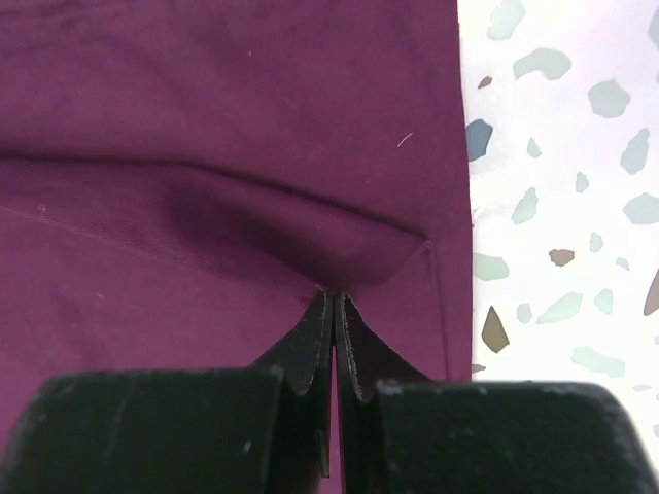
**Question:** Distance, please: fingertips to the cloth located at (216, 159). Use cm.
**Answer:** 7.0

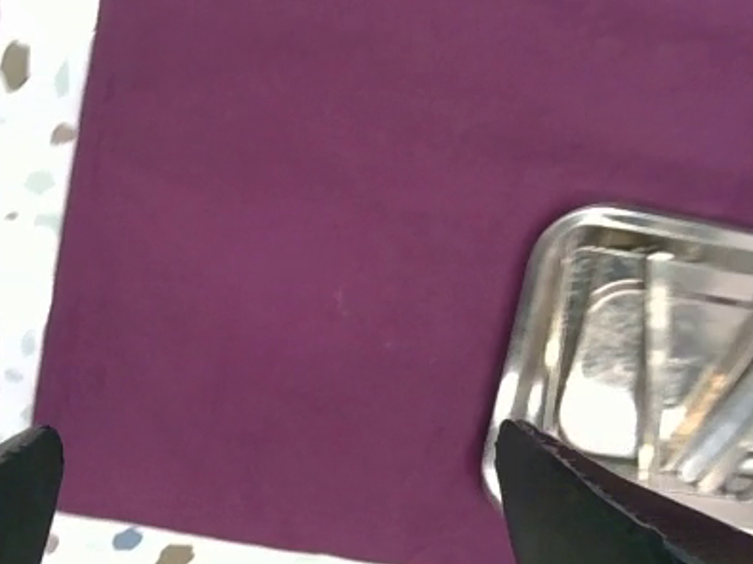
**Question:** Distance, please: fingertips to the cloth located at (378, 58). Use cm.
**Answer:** 22.9

